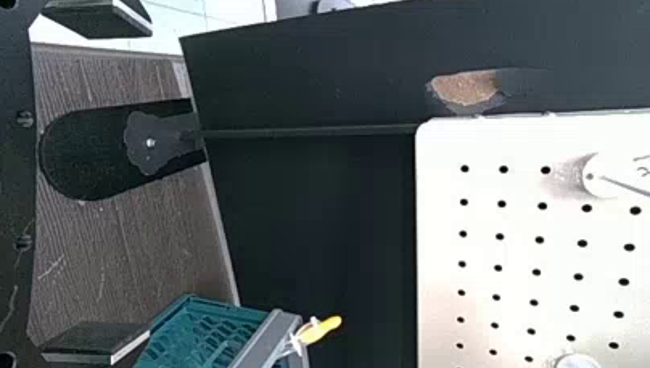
is the point at <256, 34> closer than 8 inches to the camera
Write 1 for yes and 0 for no. Answer: 0
How far away from the viewer does the point at <300, 94> sit? A rough figure will do. Answer: 14 inches
Who's farther from the camera here, the point at <514, 344> or the point at <285, 282>? Answer: the point at <285, 282>
How far away does the point at <290, 188> sit from the point where this was shot? A rough figure will do. Answer: 16 inches
Find the real distance, not the image one, between the point at <123, 100> and the point at <256, 34>. A rough figure will do. Answer: 6 inches
How far does the camera sit from the point at <123, 100>? A rough figure will do. Answer: 13 inches
How far back from the lens is the point at <322, 344>? A rough figure will do. Answer: 18 inches
